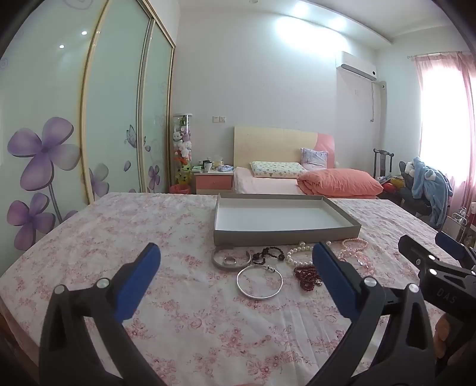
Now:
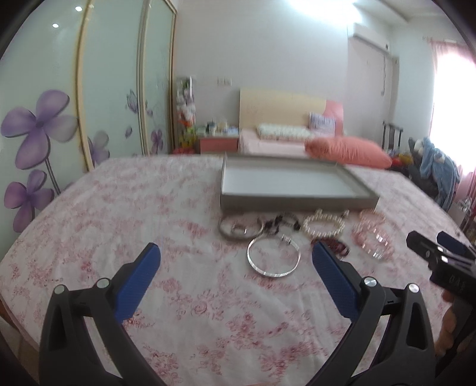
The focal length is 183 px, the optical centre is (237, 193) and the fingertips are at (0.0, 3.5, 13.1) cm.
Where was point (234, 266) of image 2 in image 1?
[225, 291]
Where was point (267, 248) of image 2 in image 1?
[254, 276]
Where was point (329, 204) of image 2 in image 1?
[313, 235]
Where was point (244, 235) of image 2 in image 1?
[234, 265]
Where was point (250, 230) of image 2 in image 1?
[239, 261]
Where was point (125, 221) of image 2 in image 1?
[129, 251]
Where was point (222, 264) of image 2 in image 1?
[214, 289]
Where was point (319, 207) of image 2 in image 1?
[302, 240]
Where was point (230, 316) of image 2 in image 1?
[221, 330]
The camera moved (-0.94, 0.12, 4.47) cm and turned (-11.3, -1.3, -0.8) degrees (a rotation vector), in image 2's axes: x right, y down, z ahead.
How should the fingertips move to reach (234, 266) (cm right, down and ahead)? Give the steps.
Same point in image 1: (225, 291)
Lens distortion: too large to triangulate
Estimated depth ~ 20.7 cm
Right of the camera ~ -0.3 cm
Down from the camera ~ 8.7 cm
Offset = (right, down, depth) - fingertips = (-0.3, 8.7, 20.7) - (0.0, 3.5, 13.1) = (-0.3, 5.2, 7.6) cm
If I closed now, would that point be between the fingertips? no
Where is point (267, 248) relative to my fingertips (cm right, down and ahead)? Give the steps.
Same point in image 1: (254, 276)
Lens distortion: too large to triangulate
Estimated depth ~ 23.4 cm
Right of the camera ~ 4.0 cm
Down from the camera ~ 7.3 cm
Offset = (right, down, depth) - fingertips = (4.0, 7.3, 23.4) - (0.0, 3.5, 13.1) = (4.0, 3.8, 10.3) cm
If I closed now, would that point be between the fingertips? no
